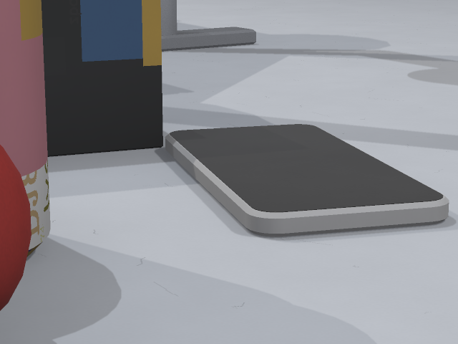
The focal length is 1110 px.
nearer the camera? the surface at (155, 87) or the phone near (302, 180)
the phone near (302, 180)
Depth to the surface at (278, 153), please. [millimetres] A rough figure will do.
442mm
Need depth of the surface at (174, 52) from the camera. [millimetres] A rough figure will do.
834mm
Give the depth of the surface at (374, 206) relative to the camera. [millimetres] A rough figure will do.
363mm
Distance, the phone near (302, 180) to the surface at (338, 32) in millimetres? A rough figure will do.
593mm
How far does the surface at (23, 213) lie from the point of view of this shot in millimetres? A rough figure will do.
257mm
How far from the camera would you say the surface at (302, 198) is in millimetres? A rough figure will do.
372mm
